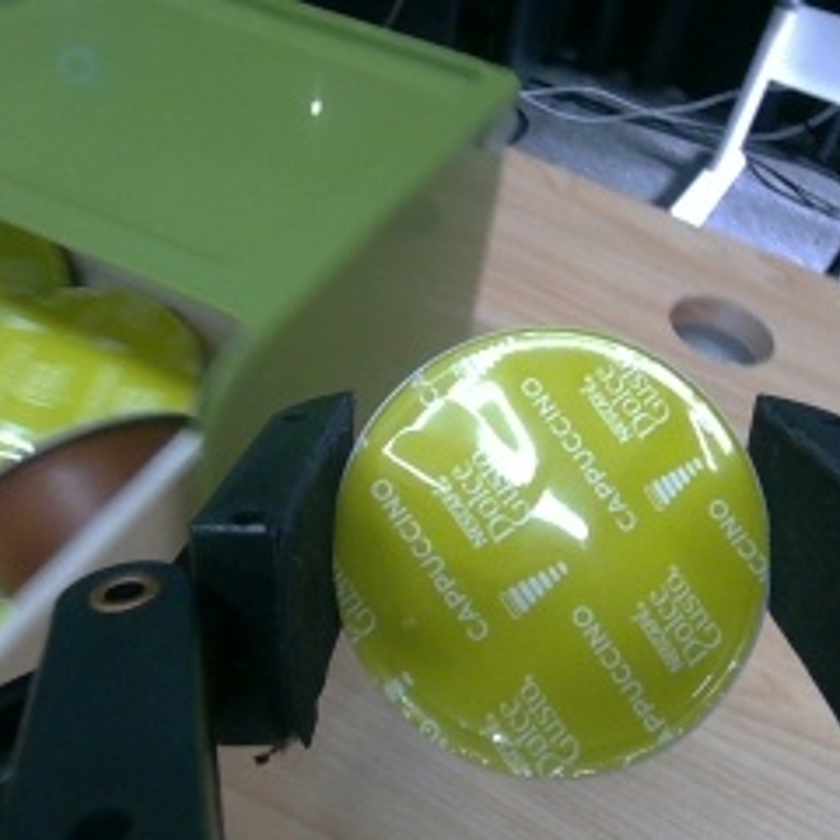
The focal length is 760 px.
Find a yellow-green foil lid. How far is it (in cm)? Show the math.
Position in the image: (554, 540)
Endpoints: (551, 330), (551, 775)
Span in the image = 775 - 330 = 445 px
Physical span ≈ 4.5 cm
Distance from the camera = focal length * physical span / span in the image = 760 * 4.5 / 445 = 7.7 cm
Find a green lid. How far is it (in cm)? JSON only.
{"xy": [201, 134], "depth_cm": 15.9}
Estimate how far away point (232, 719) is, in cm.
7.0
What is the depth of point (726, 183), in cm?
177.5
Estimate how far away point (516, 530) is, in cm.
7.6
